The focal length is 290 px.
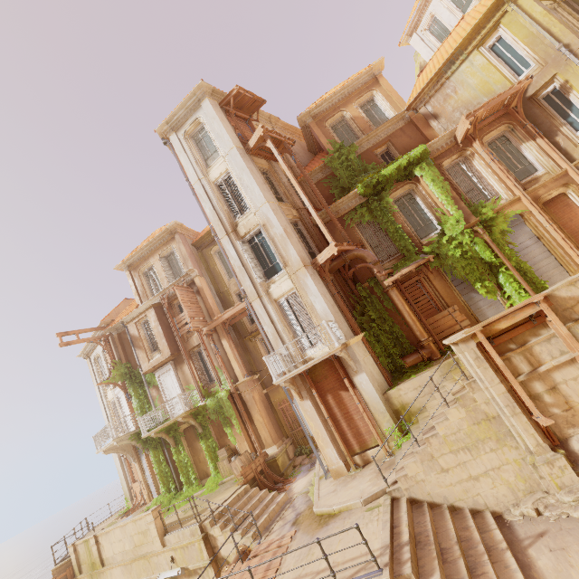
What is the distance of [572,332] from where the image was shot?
8008 mm

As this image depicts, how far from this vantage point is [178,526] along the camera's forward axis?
42.9 ft

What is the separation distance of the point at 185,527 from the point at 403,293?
13.9m

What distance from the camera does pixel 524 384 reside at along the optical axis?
27.0 ft

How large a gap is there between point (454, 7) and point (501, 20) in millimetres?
13131

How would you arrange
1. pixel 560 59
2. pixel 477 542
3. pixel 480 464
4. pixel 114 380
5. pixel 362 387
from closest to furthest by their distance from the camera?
pixel 477 542, pixel 480 464, pixel 362 387, pixel 560 59, pixel 114 380

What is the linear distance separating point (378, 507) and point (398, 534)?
4.33 ft

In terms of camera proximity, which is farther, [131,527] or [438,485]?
[131,527]

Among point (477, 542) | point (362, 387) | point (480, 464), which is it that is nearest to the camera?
point (477, 542)

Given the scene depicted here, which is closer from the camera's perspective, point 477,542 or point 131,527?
point 477,542

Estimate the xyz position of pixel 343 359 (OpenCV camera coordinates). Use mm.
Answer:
(2244, 2923, 12070)

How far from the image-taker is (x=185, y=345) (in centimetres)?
2009

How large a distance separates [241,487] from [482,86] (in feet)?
77.6

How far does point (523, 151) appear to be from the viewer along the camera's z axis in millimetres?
14141

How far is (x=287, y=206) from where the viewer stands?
16125mm

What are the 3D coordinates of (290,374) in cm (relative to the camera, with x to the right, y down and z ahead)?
(6, 343, 1174)

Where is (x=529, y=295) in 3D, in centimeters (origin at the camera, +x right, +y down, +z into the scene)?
(1025, 25, 1235)

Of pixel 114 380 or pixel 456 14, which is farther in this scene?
pixel 456 14

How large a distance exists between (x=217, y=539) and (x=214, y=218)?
14.3m

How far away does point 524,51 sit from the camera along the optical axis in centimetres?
1370

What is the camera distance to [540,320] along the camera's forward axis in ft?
27.1

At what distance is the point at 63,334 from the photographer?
2009 centimetres

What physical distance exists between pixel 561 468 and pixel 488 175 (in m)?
12.5
